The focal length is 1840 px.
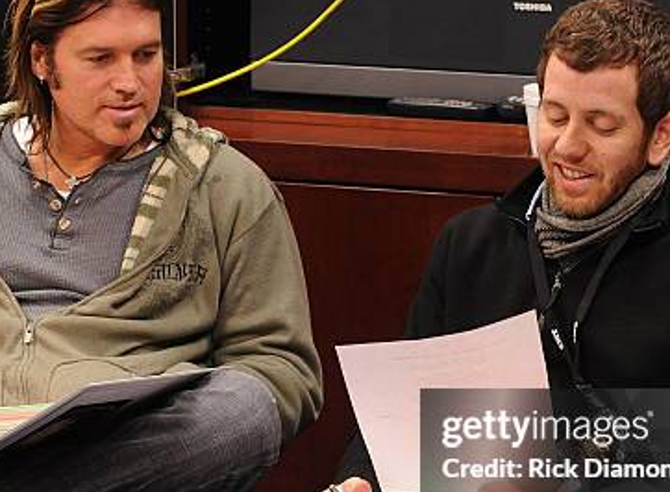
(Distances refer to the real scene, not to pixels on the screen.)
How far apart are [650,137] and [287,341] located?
0.57 metres

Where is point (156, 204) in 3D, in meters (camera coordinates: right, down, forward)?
(-0.24, -0.06, 2.46)

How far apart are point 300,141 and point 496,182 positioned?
33cm

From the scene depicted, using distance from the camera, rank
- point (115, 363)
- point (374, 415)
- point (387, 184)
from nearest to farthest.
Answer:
1. point (374, 415)
2. point (115, 363)
3. point (387, 184)

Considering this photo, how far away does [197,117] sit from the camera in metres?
3.18

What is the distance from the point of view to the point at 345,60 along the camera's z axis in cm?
324

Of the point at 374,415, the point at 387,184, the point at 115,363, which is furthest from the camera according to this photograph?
the point at 387,184

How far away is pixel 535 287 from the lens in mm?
2181

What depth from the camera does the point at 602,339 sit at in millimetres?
2108

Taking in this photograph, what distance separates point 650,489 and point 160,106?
0.92m

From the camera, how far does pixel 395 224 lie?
2959mm

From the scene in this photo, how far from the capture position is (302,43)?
10.7 feet

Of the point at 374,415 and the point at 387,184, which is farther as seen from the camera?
the point at 387,184

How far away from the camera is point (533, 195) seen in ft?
7.34

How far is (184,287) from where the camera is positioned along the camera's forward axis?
2.43 meters

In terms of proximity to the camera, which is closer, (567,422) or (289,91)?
(567,422)

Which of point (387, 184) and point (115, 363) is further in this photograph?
point (387, 184)

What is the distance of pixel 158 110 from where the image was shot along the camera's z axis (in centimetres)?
254

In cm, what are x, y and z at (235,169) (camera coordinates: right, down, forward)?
(-13, -10, 250)

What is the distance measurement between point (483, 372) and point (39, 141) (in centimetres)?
89

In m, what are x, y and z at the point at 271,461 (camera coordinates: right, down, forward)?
(-0.08, 0.27, 2.27)

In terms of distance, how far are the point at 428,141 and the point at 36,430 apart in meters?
1.19

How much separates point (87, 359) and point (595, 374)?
2.19 ft
